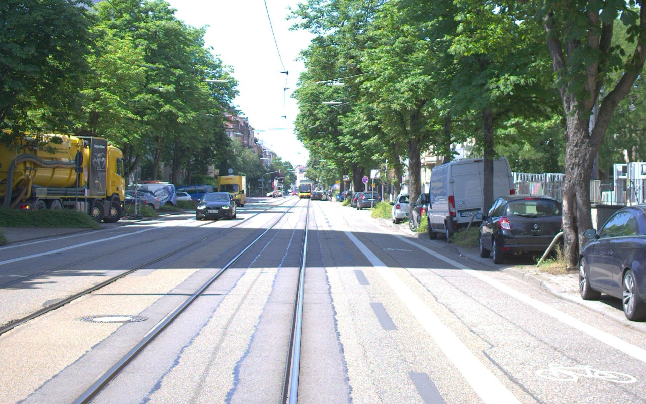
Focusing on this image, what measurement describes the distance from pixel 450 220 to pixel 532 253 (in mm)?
11216

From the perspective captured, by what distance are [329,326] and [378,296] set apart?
3.54m

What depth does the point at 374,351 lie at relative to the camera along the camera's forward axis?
35.4 feet

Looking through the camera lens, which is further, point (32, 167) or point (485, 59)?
point (32, 167)

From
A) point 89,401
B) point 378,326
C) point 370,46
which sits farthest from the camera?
point 370,46

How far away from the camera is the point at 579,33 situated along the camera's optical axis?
19.5 m

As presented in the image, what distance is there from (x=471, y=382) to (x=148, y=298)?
733 cm

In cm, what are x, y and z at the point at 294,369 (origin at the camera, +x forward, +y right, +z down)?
(983, -23, 145)

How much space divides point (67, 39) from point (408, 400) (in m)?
35.4

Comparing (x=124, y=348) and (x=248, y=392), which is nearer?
(x=248, y=392)

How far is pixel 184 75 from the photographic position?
72.3 metres

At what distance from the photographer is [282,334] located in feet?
39.3

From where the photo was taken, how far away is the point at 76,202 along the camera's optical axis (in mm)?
48806

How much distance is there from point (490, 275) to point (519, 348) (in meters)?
10.3

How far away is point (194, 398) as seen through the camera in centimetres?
835

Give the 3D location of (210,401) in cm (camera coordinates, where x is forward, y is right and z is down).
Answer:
(810, -77, 142)

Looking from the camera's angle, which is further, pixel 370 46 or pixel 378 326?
pixel 370 46

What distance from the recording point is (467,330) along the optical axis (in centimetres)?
1260

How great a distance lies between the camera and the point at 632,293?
1453cm

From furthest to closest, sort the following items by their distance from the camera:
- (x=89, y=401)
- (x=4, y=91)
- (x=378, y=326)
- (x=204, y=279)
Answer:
(x=4, y=91), (x=204, y=279), (x=378, y=326), (x=89, y=401)

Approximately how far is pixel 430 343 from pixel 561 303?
5602 millimetres

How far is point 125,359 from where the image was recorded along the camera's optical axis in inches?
401

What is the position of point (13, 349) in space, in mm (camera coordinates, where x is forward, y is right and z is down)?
(10665, -2845, 1391)
